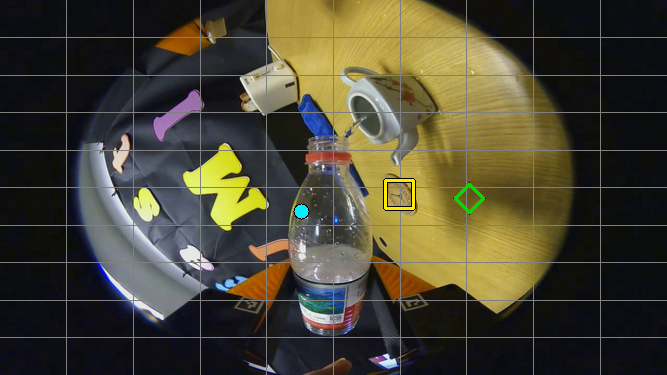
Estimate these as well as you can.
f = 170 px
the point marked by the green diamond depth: 13.2 centimetres.
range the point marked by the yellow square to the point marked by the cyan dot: 23.2 centimetres.
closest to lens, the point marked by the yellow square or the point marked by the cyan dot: The point marked by the cyan dot.
